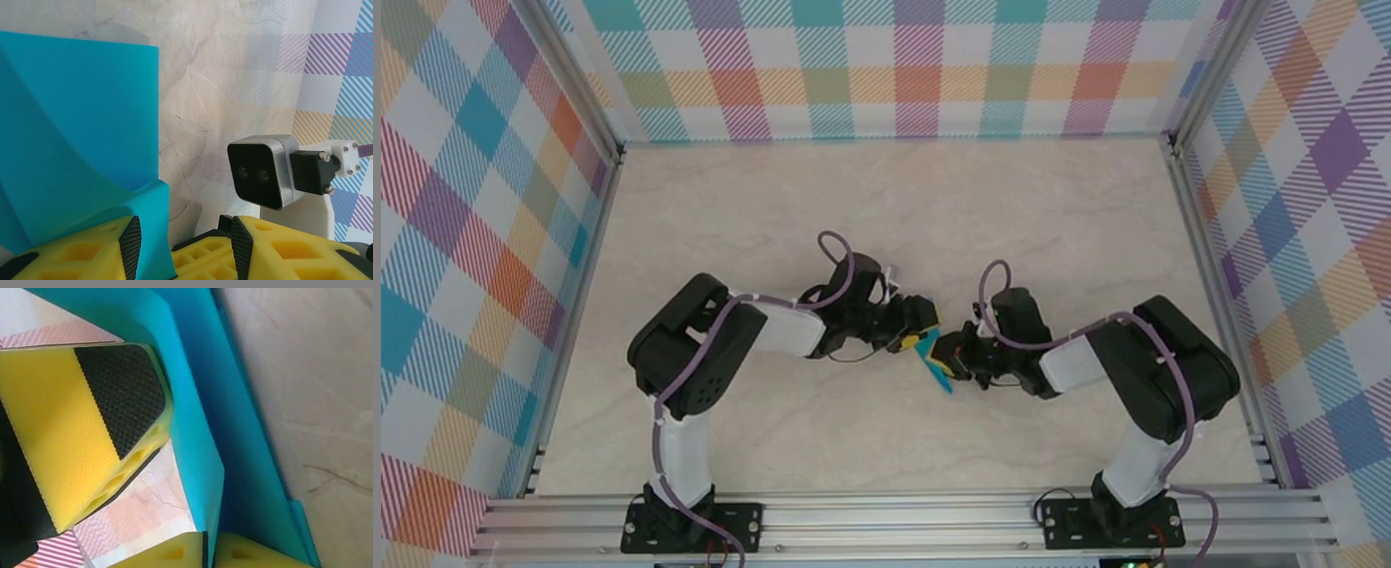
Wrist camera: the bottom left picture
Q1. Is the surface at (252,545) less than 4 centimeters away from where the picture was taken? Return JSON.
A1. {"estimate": false}

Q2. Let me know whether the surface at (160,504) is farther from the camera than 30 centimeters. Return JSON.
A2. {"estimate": false}

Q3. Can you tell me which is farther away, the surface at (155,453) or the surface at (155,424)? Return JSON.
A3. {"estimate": "surface at (155,453)"}

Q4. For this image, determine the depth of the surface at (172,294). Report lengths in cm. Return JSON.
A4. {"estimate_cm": 7.6}

